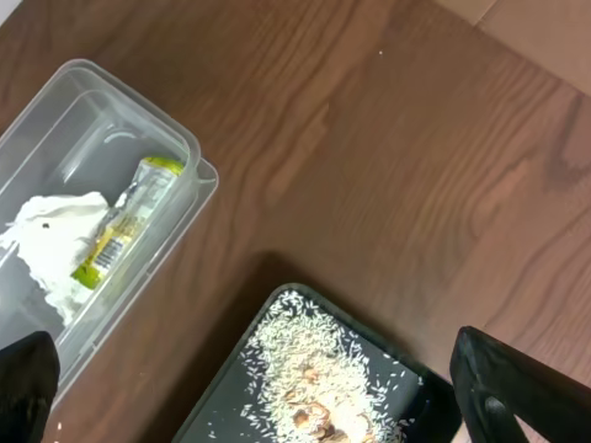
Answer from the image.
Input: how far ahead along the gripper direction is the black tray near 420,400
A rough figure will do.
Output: 19 centimetres.
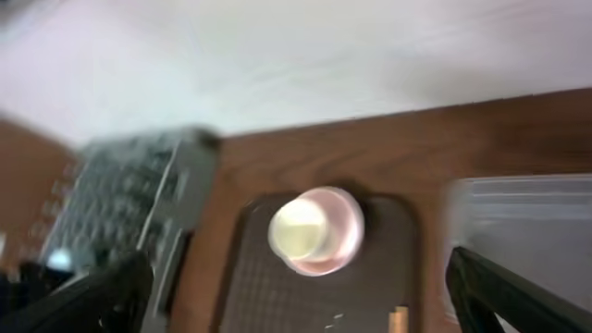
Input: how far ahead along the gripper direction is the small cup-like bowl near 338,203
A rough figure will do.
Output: 29 centimetres.
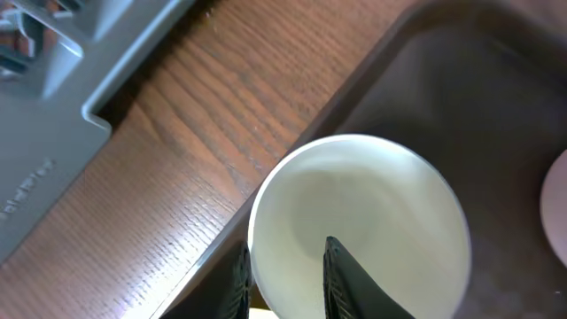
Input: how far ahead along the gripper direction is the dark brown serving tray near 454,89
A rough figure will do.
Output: 12 centimetres.
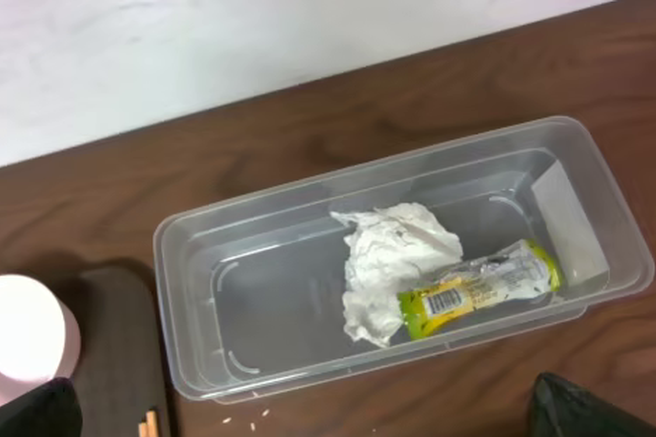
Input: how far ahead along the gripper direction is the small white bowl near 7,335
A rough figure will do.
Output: 27 centimetres.
